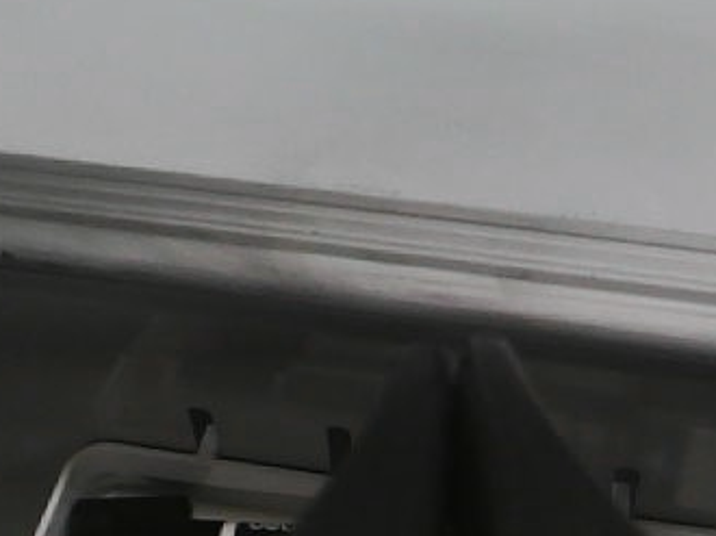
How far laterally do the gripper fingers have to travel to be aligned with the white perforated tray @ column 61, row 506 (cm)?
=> 11.6 left
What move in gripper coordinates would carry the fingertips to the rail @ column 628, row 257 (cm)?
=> 3.2 right, then 2.0 down, then 7.9 forward
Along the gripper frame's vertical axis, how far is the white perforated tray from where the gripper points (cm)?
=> 14.2 down
